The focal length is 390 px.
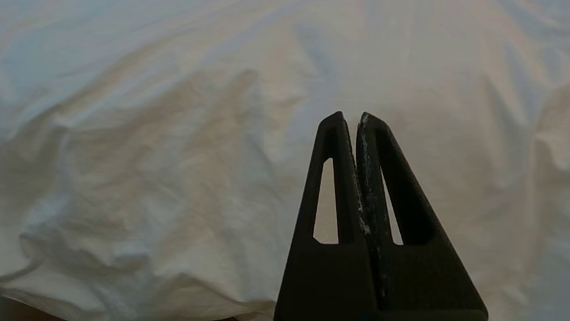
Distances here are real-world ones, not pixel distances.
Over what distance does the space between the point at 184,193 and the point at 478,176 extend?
0.865 ft

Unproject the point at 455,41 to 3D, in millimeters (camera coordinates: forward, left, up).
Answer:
(338, -155, 108)

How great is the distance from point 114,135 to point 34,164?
0.10m

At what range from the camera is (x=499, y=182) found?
1.030 feet

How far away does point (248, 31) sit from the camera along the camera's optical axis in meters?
0.39

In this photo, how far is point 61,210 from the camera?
1.348ft

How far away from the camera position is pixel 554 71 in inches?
12.25

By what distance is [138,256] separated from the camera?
0.40 metres

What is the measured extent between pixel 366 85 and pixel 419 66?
0.05 metres

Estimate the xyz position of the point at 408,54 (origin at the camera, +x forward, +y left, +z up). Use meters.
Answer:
(0.339, -0.111, 0.095)

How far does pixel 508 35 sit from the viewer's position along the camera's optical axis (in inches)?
13.36

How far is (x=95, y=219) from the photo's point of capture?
40.3cm

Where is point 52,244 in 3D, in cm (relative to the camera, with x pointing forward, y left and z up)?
(43.2, 23.7, -8.5)

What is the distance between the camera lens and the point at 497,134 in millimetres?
308

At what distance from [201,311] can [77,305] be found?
0.15 m

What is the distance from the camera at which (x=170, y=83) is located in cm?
37.3

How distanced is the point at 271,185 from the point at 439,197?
5.76 inches

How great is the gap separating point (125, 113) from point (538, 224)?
1.252 ft
